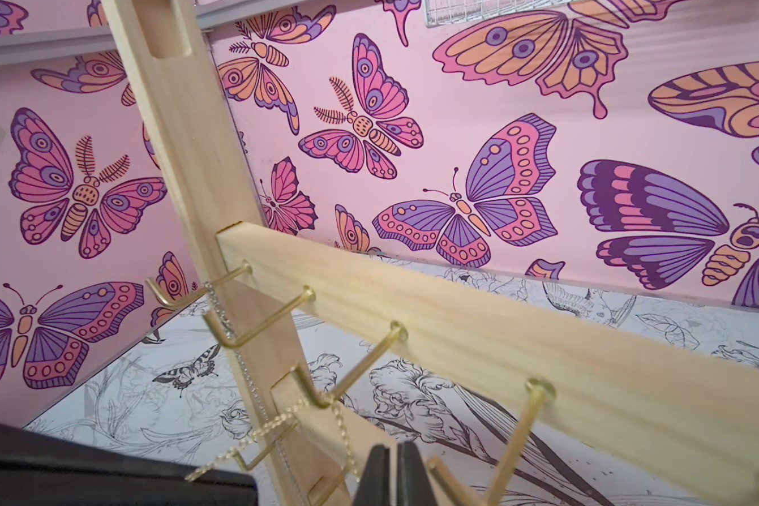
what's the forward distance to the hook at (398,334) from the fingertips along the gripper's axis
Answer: 2.5 cm.
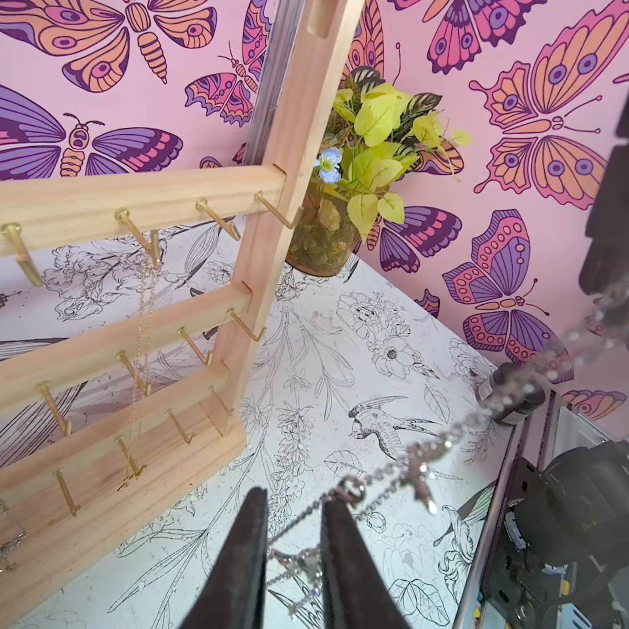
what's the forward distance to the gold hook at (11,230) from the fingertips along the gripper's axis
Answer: 6.5 cm.
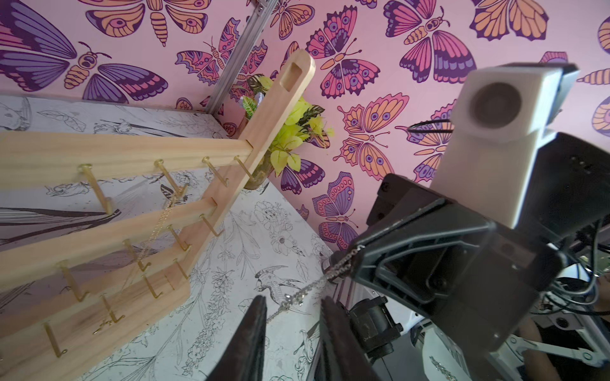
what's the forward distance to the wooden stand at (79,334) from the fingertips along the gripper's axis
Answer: 8.1 cm.
